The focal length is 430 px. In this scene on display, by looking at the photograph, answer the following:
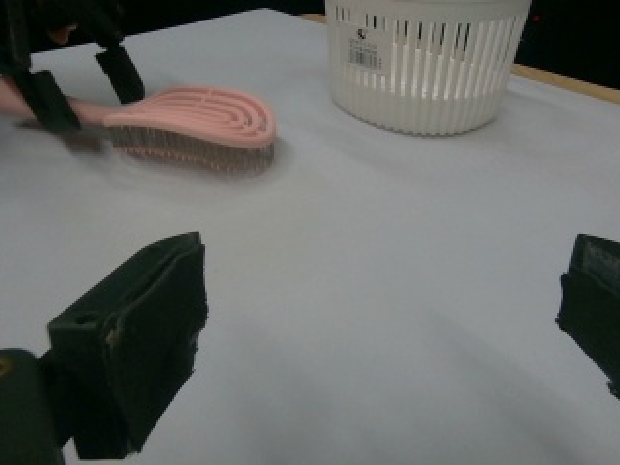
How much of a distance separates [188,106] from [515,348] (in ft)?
0.808

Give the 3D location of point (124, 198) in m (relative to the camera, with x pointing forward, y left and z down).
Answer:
(0.274, 0.116, -0.021)

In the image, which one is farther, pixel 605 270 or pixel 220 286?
pixel 220 286

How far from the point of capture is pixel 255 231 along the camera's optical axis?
0.244 m

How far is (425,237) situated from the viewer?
233 millimetres

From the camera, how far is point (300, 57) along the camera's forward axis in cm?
47.7

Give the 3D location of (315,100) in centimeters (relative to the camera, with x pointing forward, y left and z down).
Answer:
(38.3, -0.6, -11.9)

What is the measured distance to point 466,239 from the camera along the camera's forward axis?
0.229m

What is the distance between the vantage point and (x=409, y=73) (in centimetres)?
28.9

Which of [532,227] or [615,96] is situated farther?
[615,96]

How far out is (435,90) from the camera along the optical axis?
29.5cm

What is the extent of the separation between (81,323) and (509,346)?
166 millimetres

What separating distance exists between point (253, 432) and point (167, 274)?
10.1 centimetres

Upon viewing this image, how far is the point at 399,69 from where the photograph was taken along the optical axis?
0.290 m

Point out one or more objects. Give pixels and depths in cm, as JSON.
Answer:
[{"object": "brush", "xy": [194, 120], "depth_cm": 27.3}]

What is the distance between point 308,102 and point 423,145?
0.119 meters

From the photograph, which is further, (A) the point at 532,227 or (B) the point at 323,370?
(A) the point at 532,227

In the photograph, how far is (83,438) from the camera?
0.068m
